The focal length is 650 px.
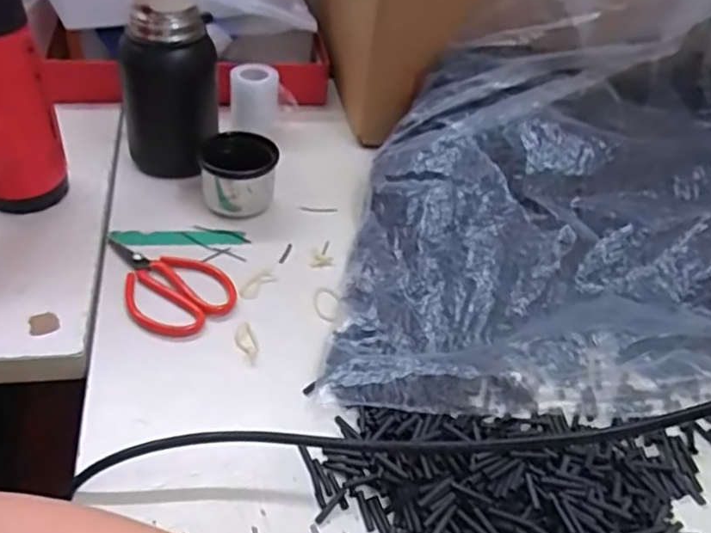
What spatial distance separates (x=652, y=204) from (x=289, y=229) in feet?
0.954

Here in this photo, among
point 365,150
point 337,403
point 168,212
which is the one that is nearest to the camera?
point 337,403

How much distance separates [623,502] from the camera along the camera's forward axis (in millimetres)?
385

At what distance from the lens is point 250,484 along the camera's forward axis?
376 millimetres

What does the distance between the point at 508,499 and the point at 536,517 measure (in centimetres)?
1.8

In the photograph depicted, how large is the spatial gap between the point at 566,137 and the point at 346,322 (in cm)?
23.6

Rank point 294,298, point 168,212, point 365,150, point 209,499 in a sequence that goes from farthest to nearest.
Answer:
point 365,150 → point 168,212 → point 294,298 → point 209,499

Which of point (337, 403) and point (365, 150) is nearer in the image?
point (337, 403)

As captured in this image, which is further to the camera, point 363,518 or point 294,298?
point 294,298

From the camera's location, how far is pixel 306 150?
26.47 inches

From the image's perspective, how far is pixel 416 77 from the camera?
64.1 cm

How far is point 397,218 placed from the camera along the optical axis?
0.537 m

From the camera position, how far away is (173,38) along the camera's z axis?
1.762 ft

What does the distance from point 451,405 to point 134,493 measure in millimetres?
202

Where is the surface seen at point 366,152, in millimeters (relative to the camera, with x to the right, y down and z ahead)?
(8, -114, 671)

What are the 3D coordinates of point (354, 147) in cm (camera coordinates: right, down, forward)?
(-0.5, -12.1, 68.0)

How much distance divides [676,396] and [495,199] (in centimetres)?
19.2

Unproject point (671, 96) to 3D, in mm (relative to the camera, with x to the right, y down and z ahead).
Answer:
(273, -146, 612)

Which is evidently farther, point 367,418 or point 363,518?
point 367,418

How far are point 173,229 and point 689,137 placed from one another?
1.437 ft

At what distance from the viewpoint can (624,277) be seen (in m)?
0.506

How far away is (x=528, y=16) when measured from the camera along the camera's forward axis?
574 mm

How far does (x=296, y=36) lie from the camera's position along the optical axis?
75.2 cm
